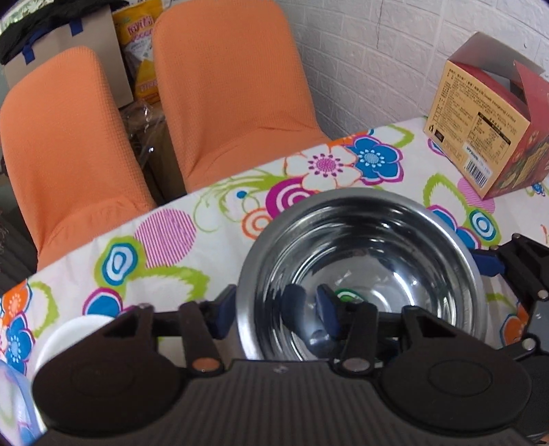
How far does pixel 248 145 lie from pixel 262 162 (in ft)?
0.237

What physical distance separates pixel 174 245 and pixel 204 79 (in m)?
0.477

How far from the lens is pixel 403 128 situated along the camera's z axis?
0.282 meters

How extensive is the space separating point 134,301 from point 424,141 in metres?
0.346

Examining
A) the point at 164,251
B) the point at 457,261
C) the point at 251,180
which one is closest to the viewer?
the point at 457,261

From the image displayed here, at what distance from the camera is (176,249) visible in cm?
18.6

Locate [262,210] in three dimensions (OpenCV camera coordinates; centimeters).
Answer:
(-1.7, -1.4, 20.7)

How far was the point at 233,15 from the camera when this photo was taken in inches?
17.22

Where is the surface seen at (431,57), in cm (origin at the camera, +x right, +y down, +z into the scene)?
(30.5, -35.1, 37.0)

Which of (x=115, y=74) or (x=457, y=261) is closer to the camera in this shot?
(x=457, y=261)

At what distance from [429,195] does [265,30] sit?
56.0cm

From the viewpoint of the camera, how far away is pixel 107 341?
6.1cm

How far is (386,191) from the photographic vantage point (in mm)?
153

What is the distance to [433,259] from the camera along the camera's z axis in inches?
5.59

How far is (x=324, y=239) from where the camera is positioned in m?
0.157

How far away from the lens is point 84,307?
0.152 meters

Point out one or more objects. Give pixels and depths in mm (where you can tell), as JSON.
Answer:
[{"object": "white bowl", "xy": [68, 336]}, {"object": "steel bowl", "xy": [364, 261], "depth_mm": 166}]

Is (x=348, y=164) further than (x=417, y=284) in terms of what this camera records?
Yes
